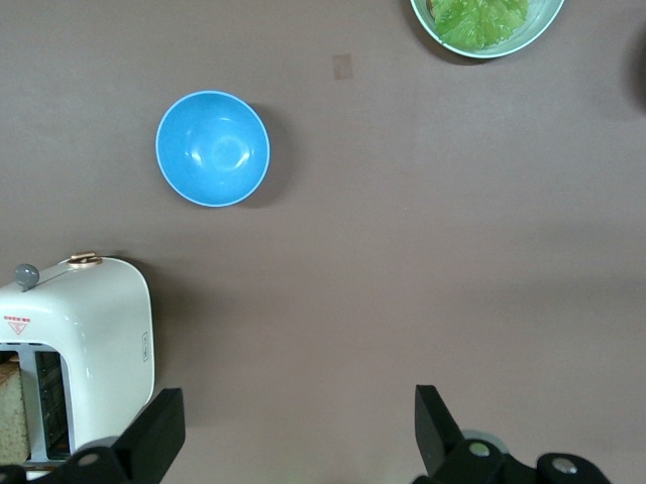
Going by the picture from the wrist, should the gripper shift up or shift down to point at the blue bowl located at x=212, y=143? -> Up
Give me the side offset to the blue bowl located at x=212, y=143, measured from the fingertips. Use centimeters. -> 13.8 cm left
If we only count the gripper's forward direction, how far is the toaster located at x=77, y=317 from the fingertips, in centimeters? -> About 23.2 cm
Would lining up on the toaster located at x=77, y=317 mean heading right? -> No
How far is the blue bowl located at x=212, y=143 beyond where the jaws currently end, along the gripper axis, in centimeters? -> About 35.8 cm
